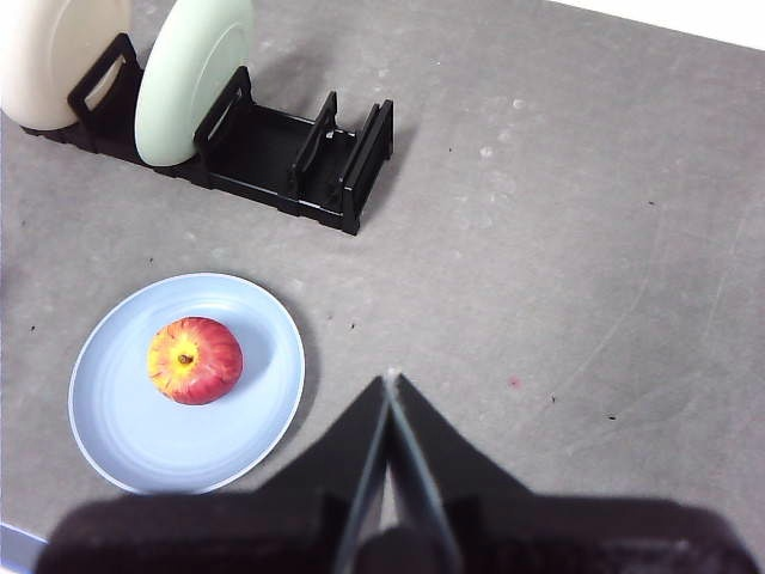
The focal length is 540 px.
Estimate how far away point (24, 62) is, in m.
0.476
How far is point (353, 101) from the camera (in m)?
0.647
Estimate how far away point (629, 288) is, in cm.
54.2
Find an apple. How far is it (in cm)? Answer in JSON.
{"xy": [195, 361], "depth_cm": 43.2}
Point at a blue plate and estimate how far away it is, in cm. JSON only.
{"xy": [150, 443], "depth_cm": 46.2}
